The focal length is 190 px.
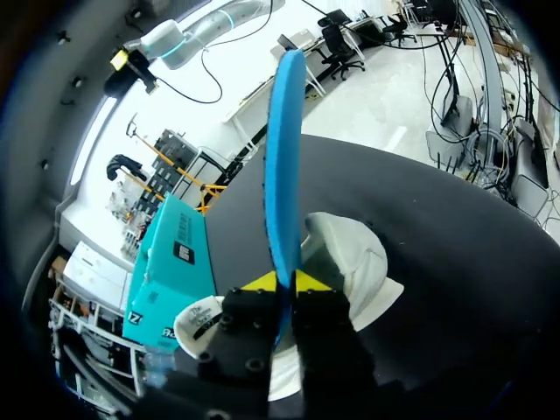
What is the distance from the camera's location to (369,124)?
1463 millimetres

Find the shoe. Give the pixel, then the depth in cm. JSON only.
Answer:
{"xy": [349, 258], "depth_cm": 10.7}

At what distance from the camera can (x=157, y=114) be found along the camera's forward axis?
2.16 metres

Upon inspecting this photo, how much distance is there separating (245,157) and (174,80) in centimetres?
188.0

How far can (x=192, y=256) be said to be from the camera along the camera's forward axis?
0.38 m

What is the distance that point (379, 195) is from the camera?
22.7 cm

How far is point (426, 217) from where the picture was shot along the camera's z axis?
166 millimetres

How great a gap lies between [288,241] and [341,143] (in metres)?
0.31

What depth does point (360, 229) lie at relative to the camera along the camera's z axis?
0.13m

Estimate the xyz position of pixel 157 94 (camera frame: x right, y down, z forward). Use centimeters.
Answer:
(-201.2, -179.2, 201.5)

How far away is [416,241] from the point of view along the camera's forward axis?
0.534 feet

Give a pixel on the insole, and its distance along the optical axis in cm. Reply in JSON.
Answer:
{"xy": [285, 149], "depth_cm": 7.6}

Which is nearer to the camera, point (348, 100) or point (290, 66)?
point (290, 66)

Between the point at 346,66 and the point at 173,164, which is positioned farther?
the point at 346,66

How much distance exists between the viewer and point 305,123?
7.581ft

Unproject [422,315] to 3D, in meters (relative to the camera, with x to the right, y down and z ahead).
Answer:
(0.134, 0.106, 0.116)

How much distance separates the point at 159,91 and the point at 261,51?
182.8 centimetres

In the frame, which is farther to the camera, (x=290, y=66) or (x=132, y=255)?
(x=132, y=255)

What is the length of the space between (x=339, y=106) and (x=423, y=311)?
2.39 metres
